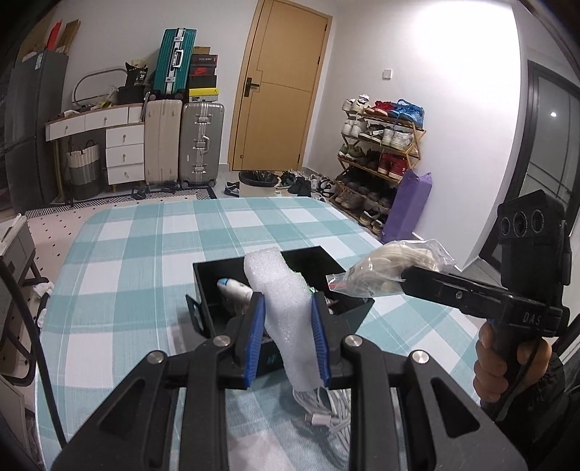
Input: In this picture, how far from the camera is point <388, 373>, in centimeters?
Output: It's 6 centimeters away.
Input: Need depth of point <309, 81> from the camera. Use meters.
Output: 2.06 meters.
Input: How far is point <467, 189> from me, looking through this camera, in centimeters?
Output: The depth is 108 centimeters.
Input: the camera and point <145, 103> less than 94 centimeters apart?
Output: Nope
